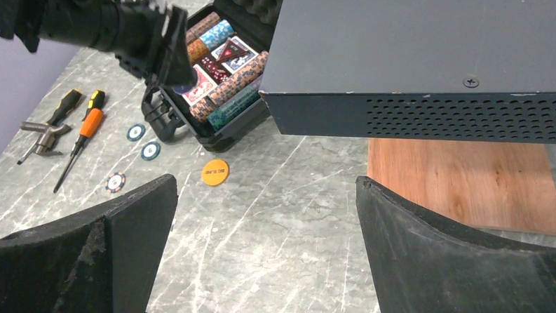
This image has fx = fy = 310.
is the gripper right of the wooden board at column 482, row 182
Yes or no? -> No.
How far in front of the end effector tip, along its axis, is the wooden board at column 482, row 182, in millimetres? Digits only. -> 132
